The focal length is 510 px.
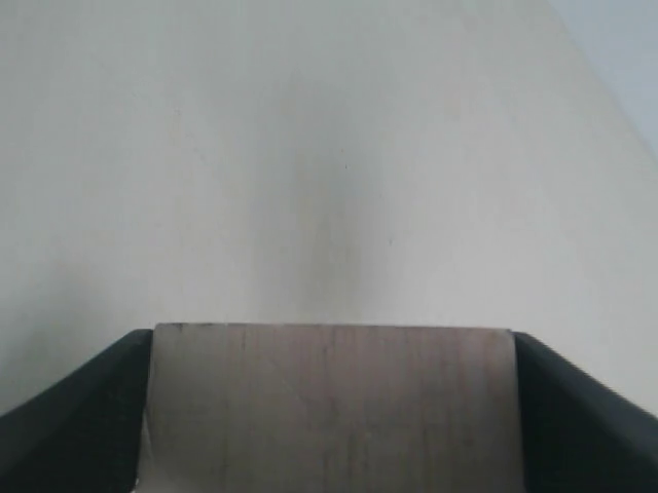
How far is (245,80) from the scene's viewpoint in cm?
38.2

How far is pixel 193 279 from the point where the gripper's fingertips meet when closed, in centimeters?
18.4

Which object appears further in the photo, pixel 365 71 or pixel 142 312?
pixel 365 71

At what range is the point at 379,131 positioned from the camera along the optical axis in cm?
36.3

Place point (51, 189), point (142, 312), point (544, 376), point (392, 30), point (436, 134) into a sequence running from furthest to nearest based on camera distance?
1. point (392, 30)
2. point (436, 134)
3. point (51, 189)
4. point (142, 312)
5. point (544, 376)

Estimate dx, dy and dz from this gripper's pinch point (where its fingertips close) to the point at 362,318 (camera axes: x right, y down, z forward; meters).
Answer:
(0.020, 0.020, 0.162)

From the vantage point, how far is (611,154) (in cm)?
36.7

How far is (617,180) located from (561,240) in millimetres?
74

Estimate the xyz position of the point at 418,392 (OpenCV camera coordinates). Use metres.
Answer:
(0.018, 0.033, 0.102)

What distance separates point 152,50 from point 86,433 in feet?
1.196

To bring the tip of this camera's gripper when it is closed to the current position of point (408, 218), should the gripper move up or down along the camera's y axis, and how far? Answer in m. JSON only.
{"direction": "up", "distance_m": 0.037}

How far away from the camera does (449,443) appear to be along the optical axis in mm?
99

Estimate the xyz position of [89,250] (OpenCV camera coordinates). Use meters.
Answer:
(-0.136, 0.014, 0.293)

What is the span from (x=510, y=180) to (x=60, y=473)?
32.4 cm

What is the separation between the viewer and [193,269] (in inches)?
11.45

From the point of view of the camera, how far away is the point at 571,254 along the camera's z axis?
31.7 cm

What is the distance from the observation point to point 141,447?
0.105 metres

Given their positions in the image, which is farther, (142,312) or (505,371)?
(142,312)

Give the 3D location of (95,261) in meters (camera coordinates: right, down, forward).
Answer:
(-0.132, 0.020, 0.290)

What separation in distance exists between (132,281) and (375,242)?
143 millimetres

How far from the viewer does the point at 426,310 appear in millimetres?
287

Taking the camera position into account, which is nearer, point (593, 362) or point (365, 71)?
point (593, 362)

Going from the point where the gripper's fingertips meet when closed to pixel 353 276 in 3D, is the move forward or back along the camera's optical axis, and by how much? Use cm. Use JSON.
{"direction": "forward", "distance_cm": 17.6}

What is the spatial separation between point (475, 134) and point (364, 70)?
0.331 feet

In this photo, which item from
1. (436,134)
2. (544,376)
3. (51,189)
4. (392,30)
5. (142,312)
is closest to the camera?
(544,376)

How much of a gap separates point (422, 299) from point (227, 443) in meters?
0.207

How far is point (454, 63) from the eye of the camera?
16.25 inches
